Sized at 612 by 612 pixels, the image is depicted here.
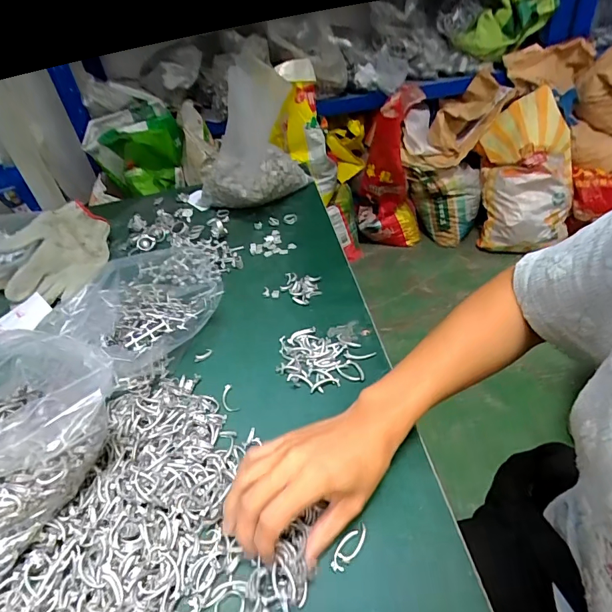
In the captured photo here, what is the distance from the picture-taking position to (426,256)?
180.5cm

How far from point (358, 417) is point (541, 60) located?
6.028 ft

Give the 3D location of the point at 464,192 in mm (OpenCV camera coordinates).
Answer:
(672, -481, 1779)

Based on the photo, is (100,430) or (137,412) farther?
(137,412)

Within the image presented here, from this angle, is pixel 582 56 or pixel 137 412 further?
pixel 582 56

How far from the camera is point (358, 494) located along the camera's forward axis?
29.8 centimetres

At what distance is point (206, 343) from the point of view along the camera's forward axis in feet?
1.572

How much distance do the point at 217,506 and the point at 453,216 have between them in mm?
1720

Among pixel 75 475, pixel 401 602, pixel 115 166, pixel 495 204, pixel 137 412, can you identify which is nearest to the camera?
pixel 401 602

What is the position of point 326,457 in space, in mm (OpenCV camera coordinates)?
(14, 105, 289)

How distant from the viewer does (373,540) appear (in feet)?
1.015

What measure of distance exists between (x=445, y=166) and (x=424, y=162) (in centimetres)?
8.5

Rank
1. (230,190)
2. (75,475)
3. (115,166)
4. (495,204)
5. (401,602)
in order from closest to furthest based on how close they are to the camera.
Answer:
(401,602) → (75,475) → (230,190) → (115,166) → (495,204)

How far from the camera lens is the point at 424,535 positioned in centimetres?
31.1

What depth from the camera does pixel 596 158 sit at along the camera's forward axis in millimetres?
1565

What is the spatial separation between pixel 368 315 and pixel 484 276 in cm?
132.2

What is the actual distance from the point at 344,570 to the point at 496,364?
8.45 inches

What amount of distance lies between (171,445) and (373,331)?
9.27 inches

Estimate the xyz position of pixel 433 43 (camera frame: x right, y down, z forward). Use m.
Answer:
(0.489, -1.005, 1.600)

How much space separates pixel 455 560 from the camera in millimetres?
300

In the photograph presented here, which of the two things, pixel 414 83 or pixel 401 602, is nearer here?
pixel 401 602

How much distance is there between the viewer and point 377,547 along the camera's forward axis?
1.005 feet

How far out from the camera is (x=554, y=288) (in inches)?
13.16
